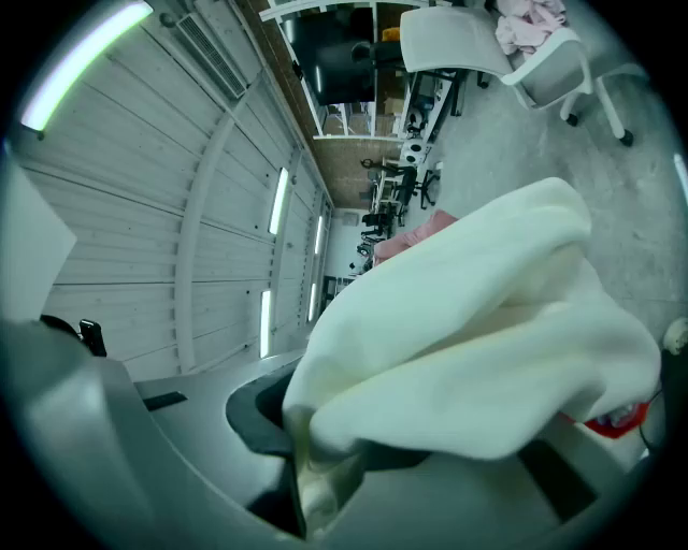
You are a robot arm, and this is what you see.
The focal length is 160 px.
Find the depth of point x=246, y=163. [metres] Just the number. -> 2.05
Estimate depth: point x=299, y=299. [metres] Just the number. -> 4.44
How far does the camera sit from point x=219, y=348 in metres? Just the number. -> 1.96
